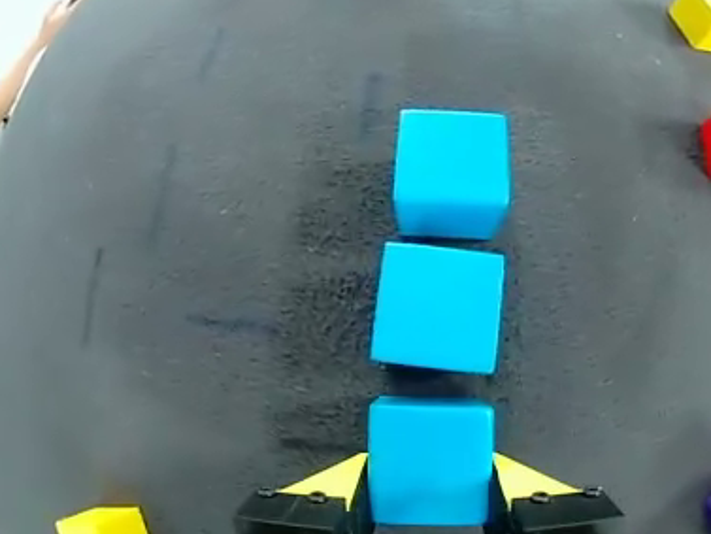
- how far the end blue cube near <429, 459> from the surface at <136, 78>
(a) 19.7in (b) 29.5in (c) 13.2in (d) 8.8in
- (d)
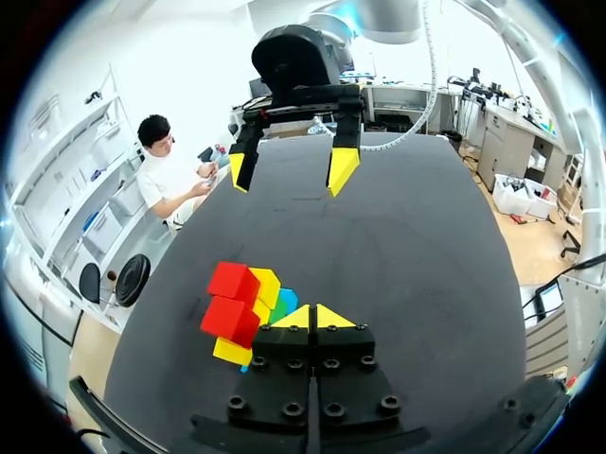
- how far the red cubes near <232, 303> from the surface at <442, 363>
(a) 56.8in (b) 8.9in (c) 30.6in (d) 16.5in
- (b)
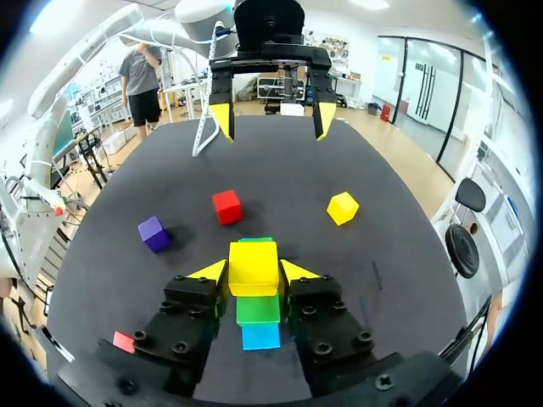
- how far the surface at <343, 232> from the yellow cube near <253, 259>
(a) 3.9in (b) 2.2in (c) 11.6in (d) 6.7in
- (d)
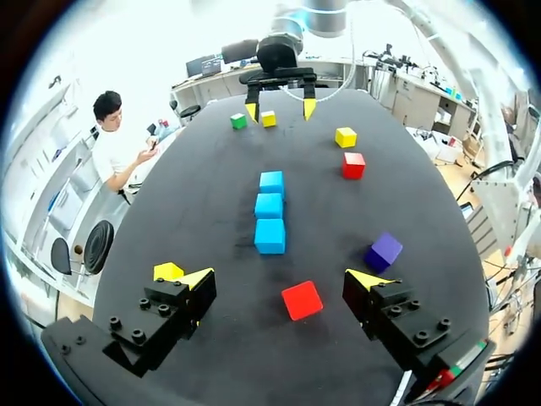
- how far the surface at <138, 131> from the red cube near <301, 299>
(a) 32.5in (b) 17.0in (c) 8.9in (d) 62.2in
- (d)
